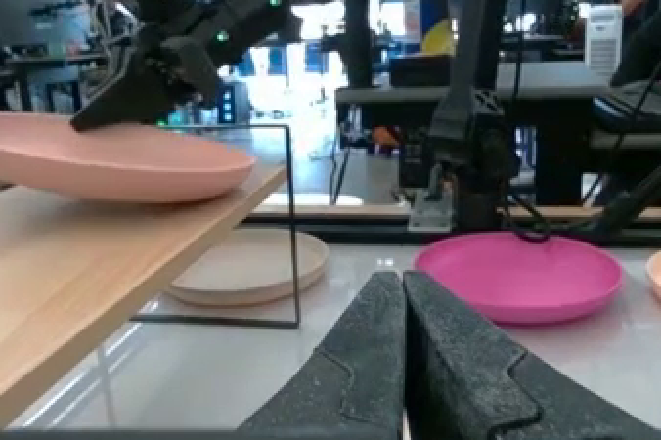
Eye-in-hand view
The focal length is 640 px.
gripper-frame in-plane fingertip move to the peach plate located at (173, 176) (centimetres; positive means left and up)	11, -5
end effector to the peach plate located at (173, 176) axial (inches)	9
